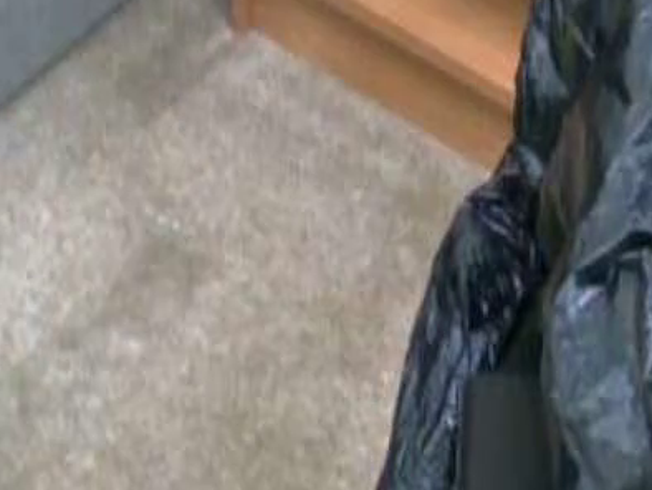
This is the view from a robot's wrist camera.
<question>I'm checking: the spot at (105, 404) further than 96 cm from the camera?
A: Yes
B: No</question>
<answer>B: No</answer>
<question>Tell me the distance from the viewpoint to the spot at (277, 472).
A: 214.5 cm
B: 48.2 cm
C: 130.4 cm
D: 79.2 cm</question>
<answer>B: 48.2 cm</answer>
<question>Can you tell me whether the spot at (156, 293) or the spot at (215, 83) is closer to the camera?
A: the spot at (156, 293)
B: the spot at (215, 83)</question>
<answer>A: the spot at (156, 293)</answer>
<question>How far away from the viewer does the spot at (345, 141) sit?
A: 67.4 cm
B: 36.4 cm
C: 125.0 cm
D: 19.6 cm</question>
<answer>A: 67.4 cm</answer>
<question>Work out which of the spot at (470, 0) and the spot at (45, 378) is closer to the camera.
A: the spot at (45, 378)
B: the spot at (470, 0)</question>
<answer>A: the spot at (45, 378)</answer>
